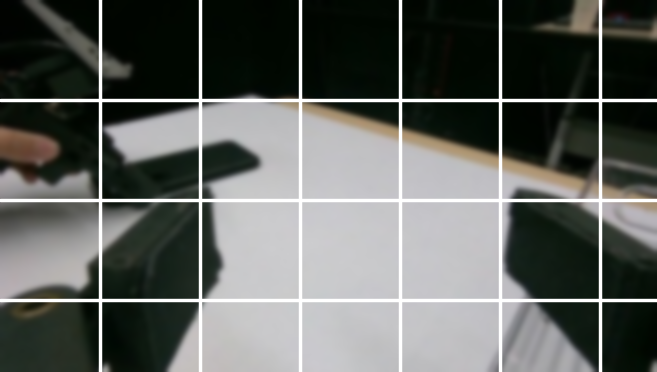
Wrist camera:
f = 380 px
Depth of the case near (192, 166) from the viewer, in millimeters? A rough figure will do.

410 millimeters

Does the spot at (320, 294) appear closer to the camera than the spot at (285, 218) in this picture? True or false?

True

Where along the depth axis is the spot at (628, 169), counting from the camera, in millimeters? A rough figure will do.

273 millimeters

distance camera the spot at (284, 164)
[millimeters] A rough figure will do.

443 millimeters

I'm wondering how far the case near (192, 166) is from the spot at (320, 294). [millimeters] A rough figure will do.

230 millimeters

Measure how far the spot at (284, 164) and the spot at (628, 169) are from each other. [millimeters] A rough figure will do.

320 millimeters

